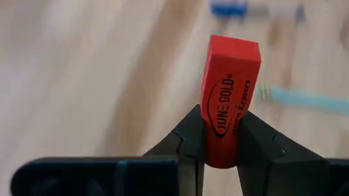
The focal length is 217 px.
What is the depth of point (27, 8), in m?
0.23
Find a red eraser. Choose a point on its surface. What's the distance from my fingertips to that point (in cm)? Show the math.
Where the fingertips would meet: pixel (222, 115), depth ≈ 11.0 cm
Red eraser: pixel (229, 99), depth ≈ 8.1 cm
Forward = object depth - fingertip depth = 8.1 - 11.0 = -2.9 cm
Right of the fingertips ≈ 0.0 cm
Down from the fingertips ≈ -1.1 cm
Total distance = sqrt(forward^2 + right^2 + down^2) = sqrt((-2.9)^2 + 0.0^2 + (-1.1)^2) = 3.1 cm
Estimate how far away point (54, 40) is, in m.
0.23
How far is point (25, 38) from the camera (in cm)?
22.0
